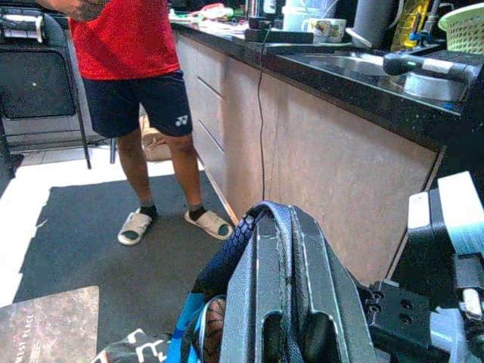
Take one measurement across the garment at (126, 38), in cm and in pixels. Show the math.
Real size ≈ 30.7 cm
Endpoints: (76, 49), (171, 30)
Apparent size = √((171 − 76)² + (49 − 30)²) = 97 px
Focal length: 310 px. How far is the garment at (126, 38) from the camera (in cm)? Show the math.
Distance from the camera = focal length × real size ÷ apparent size = 310 × 30.7 ÷ 97 = 98.1 cm
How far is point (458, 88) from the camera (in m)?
0.470
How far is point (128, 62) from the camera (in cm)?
98.1
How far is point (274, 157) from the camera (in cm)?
96.4
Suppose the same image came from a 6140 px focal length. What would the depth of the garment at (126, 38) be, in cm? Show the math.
Distance from the camera = focal length × real size ÷ apparent size = 6140 × 30.7 ÷ 97 = 1943.3 cm
